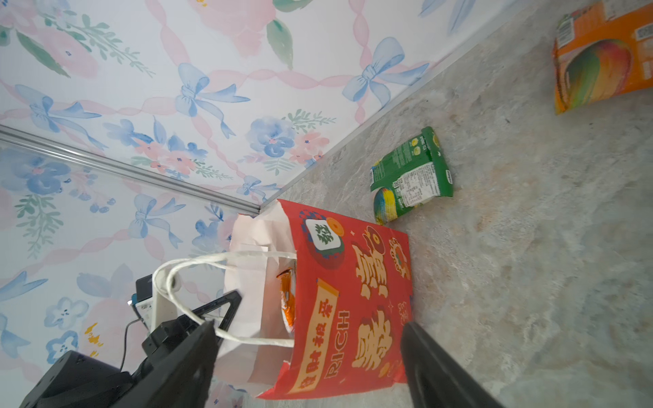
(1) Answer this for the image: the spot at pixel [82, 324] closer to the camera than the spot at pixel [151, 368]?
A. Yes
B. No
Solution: B
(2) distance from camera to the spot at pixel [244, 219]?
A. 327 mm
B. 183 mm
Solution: A
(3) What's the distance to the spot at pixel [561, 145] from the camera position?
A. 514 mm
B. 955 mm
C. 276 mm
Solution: C
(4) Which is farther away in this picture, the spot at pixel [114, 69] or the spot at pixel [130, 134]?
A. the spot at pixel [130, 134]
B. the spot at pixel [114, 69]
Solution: A
